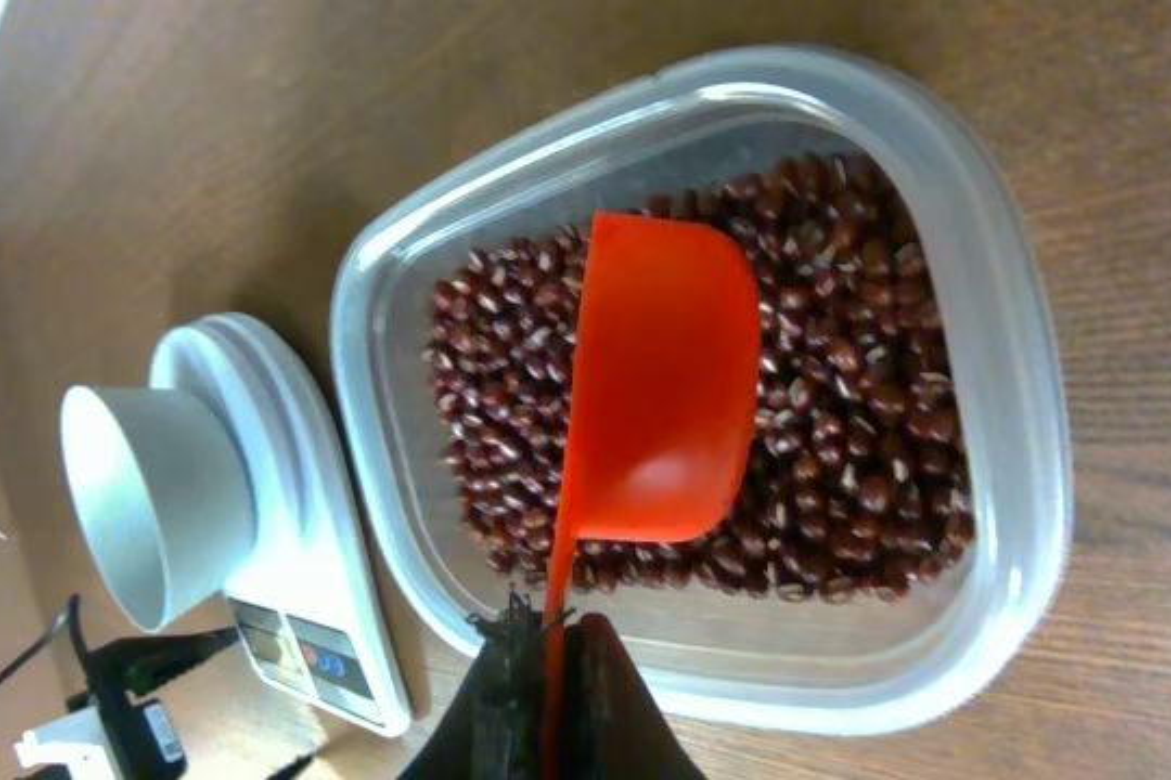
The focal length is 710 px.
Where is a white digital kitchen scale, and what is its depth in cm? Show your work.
Location: (300, 592)
Edge pixels: (211, 317), (353, 722)
Span in the image = √((353 − 211)² + (722 − 317)²) = 429 px
Physical span ≈ 22.0 cm
Distance from the camera = focal length × physical span / span in the image = 710 × 22.0 / 429 = 36.4 cm
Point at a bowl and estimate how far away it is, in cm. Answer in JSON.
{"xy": [816, 668], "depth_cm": 12.6}
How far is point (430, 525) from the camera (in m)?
0.200
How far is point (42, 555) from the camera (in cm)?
87.2
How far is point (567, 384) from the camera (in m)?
0.174
